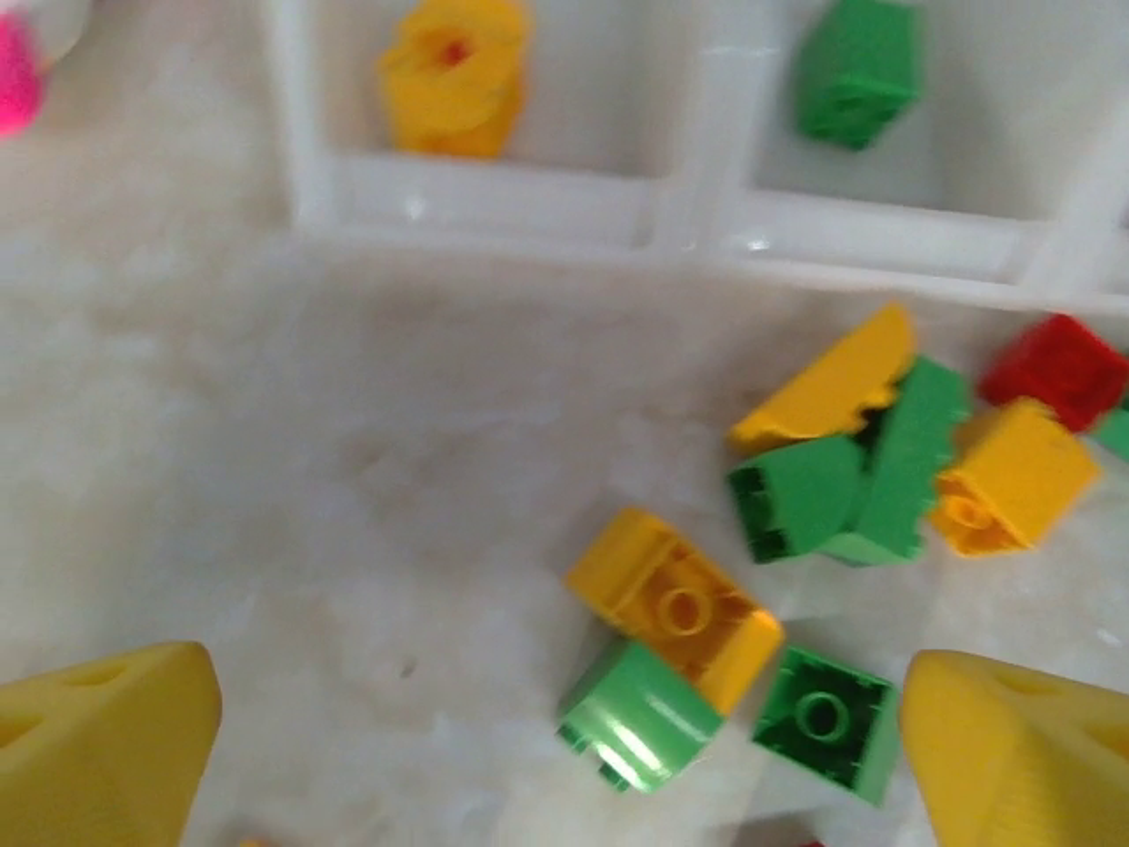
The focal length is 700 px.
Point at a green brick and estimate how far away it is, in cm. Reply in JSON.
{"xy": [859, 74], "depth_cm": 23.6}
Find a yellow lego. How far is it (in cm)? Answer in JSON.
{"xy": [641, 577], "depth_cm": 19.8}
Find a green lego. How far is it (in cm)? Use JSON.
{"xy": [829, 719], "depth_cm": 19.7}
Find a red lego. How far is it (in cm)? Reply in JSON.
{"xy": [1061, 366], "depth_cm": 23.1}
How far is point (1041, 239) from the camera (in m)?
0.215
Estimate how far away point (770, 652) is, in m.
0.204
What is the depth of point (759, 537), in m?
0.219
